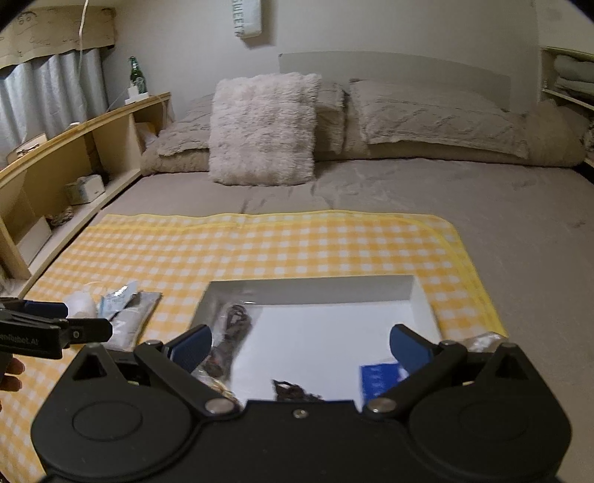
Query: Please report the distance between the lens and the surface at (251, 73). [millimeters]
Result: 1040 mm
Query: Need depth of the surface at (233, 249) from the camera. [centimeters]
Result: 56.3 cm
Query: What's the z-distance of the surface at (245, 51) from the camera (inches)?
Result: 38.2 in
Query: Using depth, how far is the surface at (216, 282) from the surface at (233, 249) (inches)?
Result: 6.4 in
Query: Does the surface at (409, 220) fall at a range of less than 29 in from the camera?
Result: yes
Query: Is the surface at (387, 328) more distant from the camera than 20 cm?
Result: yes
